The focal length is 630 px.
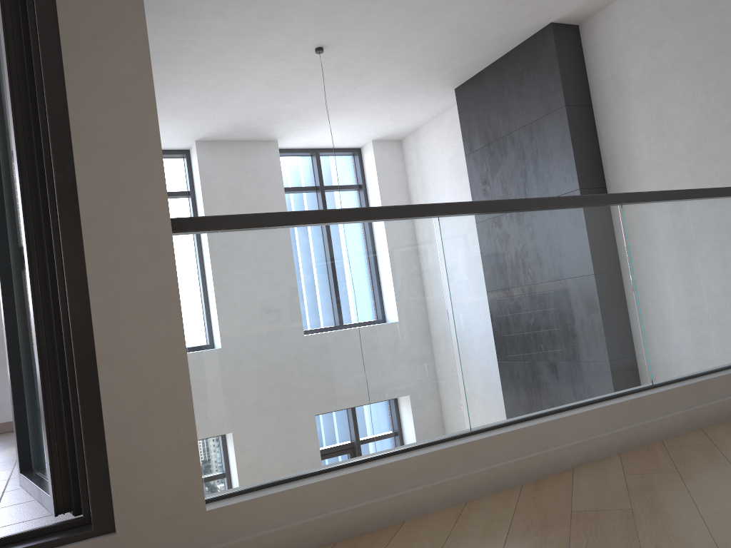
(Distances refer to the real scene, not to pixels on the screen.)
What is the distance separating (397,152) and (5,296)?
649 centimetres

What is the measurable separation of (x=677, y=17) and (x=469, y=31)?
1606mm

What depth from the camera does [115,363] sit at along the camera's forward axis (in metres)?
1.82

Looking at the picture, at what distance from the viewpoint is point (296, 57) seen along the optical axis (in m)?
5.44

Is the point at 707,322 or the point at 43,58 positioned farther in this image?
the point at 707,322

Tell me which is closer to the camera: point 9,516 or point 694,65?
point 9,516

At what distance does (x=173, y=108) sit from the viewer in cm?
620

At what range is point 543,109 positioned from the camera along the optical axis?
5658 millimetres

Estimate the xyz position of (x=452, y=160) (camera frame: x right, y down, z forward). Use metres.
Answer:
(1.04, -1.34, 7.51)

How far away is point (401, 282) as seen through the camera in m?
2.37

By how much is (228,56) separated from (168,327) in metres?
3.91

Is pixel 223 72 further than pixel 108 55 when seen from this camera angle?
Yes

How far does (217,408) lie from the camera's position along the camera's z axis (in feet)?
6.62

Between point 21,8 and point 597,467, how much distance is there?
258 cm

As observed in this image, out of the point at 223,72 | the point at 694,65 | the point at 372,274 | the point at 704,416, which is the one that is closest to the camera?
the point at 372,274

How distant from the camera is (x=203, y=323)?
6.67 ft

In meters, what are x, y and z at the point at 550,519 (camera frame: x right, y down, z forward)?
(0.57, 0.76, 1.96)

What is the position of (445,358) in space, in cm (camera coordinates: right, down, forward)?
(30, 32, 241)

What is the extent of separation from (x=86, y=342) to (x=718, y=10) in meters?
4.71

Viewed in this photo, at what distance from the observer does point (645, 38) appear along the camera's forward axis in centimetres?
503

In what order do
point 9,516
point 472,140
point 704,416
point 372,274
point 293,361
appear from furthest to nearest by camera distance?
point 472,140
point 704,416
point 9,516
point 372,274
point 293,361

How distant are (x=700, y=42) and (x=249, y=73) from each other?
3623 mm

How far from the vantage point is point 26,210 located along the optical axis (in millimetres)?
1954
